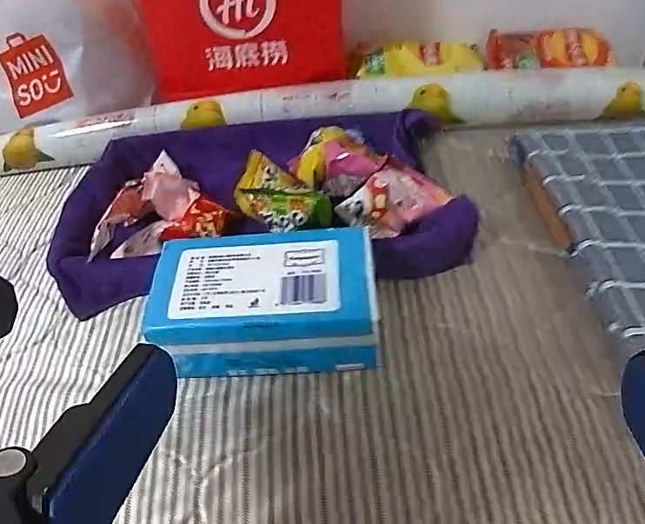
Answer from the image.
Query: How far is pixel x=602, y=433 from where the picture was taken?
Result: 30.1 cm from the camera.
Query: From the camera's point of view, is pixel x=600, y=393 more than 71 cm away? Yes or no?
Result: no
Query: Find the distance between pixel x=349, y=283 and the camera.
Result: Roughly 34.6 cm from the viewpoint.
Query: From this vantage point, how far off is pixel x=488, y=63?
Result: Close to 63.8 cm.
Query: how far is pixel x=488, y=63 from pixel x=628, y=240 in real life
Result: approx 35.6 cm
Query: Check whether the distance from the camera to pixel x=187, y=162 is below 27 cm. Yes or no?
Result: no
